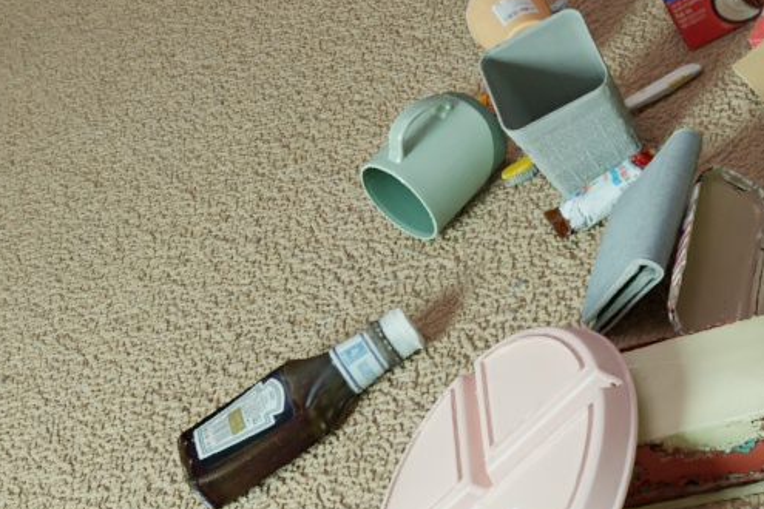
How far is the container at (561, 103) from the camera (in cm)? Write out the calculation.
Edges: (524, 31), (596, 179)
True span: about 12.9 cm
Apparent span = sqrt((596 - 524)^2 + (179 - 31)^2) = 165 px
Focal length: about 1420 px
Depth = focal length * true span / apparent span = 1420 * 12.9 / 165 = 111.0 cm
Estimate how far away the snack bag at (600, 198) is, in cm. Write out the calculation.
Edges: (551, 223), (655, 154)
True span: about 9.7 cm
Apparent span = sqrt((655 - 551)^2 + (223 - 154)^2) = 125 px
Depth = focal length * true span / apparent span = 1420 * 9.7 / 125 = 110.2 cm
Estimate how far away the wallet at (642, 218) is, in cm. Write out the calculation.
Edges: (674, 132), (611, 327)
True span: about 14.4 cm
Apparent span = sqrt((674 - 611)^2 + (327 - 132)^2) = 205 px
Depth = focal length * true span / apparent span = 1420 * 14.4 / 205 = 99.7 cm
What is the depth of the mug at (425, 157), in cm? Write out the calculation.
Edges: (487, 107), (383, 216)
True span: about 12.5 cm
Apparent span = sqrt((487 - 383)^2 + (216 - 107)^2) = 151 px
Depth = focal length * true span / apparent span = 1420 * 12.5 / 151 = 117.5 cm
